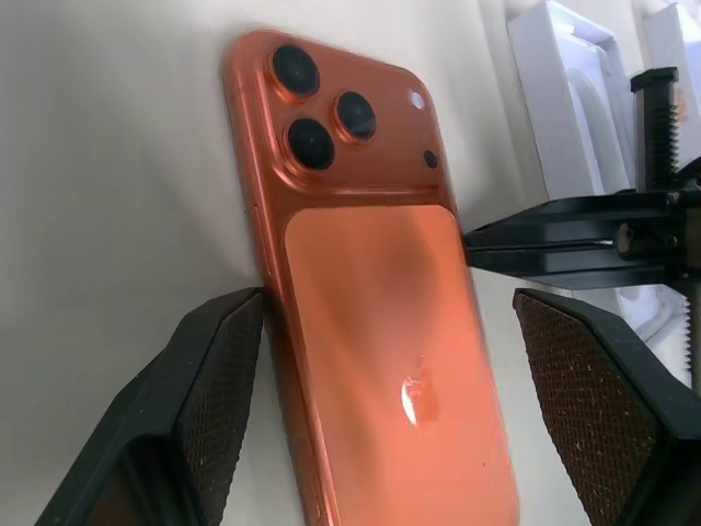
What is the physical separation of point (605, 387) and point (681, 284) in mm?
99

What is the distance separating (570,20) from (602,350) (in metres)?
0.217

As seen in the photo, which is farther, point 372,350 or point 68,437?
point 372,350

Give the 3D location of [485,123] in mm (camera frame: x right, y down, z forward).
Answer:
(59, -62, 188)

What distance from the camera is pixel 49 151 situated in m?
0.082

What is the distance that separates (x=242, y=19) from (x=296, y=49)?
20 millimetres

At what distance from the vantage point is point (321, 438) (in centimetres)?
9.5

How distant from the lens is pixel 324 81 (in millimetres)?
112

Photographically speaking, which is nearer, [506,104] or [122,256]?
[122,256]

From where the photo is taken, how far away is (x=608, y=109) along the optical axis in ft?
0.799

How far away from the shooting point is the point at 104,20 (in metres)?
0.092

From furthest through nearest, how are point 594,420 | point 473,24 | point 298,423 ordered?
point 473,24
point 298,423
point 594,420

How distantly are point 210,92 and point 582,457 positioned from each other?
0.110 meters

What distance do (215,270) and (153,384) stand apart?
0.037 metres

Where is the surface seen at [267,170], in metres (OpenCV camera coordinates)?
(-0.019, -0.022, 0.102)

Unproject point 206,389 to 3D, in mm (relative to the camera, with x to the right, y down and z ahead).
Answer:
(-22, 19, 65)

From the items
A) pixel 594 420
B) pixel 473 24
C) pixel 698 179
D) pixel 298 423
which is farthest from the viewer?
pixel 473 24

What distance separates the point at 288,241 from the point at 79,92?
0.052 metres

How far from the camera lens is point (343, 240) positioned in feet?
0.364

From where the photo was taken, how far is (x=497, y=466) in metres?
0.131

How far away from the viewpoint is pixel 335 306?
0.105m

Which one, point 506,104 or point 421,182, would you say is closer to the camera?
point 421,182

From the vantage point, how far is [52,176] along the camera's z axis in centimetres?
8.2
